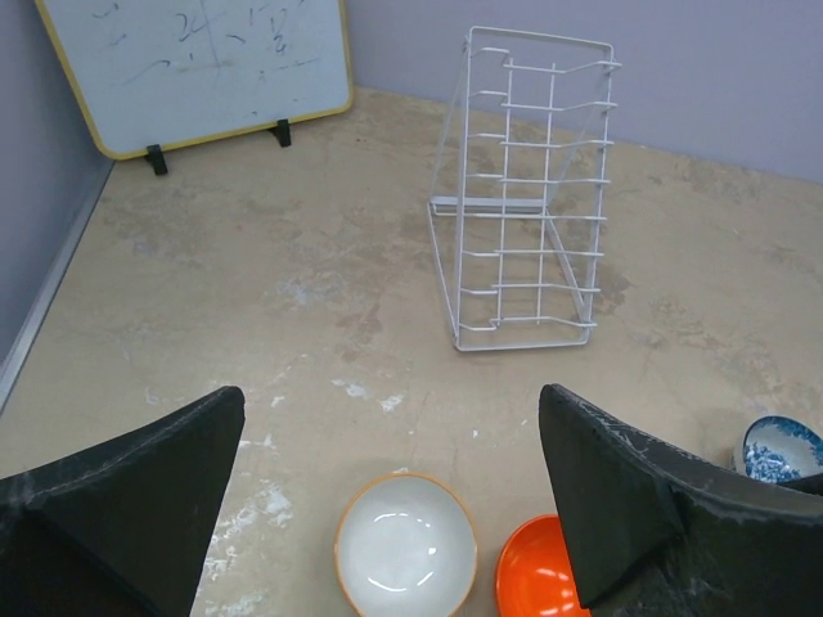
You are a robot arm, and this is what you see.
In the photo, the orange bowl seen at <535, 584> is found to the right of the gripper.
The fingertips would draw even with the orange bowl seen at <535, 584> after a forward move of 1.1 in.
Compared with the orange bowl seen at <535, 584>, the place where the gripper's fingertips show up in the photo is higher.
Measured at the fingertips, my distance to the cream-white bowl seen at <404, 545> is 12.4 in.
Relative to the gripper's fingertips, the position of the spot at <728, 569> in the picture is lower.
